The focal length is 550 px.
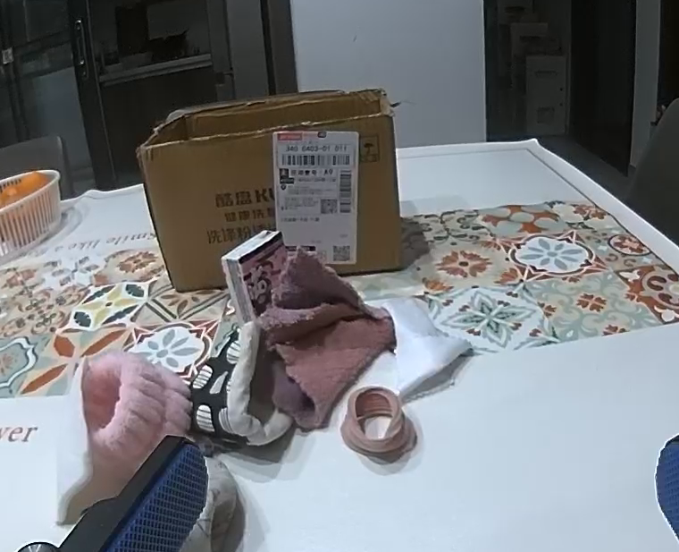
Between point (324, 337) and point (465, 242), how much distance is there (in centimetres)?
22.9

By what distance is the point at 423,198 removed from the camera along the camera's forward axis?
0.693 metres

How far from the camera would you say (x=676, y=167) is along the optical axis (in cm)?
59.3

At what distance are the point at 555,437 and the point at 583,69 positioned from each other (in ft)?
11.650

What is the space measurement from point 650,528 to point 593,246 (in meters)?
0.345

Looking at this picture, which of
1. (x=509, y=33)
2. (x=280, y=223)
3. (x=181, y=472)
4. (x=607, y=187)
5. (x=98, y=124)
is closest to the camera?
(x=181, y=472)

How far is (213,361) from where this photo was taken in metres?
0.351

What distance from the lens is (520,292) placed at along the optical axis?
459mm

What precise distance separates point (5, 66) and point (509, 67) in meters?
3.050

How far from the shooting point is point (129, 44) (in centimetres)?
356.6

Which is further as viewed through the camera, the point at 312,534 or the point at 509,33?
the point at 509,33

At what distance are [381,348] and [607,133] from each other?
3.199m

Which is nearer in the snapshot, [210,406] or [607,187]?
[210,406]

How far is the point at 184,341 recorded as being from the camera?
46.0 centimetres

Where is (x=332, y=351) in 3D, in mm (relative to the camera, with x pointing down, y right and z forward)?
(52, -5, 385)

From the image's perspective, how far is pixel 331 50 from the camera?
1579mm

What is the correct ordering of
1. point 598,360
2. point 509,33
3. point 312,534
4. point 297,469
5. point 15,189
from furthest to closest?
point 509,33
point 15,189
point 598,360
point 297,469
point 312,534

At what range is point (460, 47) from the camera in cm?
156.4

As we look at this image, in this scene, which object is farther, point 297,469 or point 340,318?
point 340,318

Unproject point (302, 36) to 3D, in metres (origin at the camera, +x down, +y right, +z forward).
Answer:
(-0.719, -0.131, 1.559)

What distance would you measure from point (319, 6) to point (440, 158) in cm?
94.8

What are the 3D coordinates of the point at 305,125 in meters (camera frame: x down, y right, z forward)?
(-0.125, -0.031, 0.453)

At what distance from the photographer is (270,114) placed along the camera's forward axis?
1.936ft
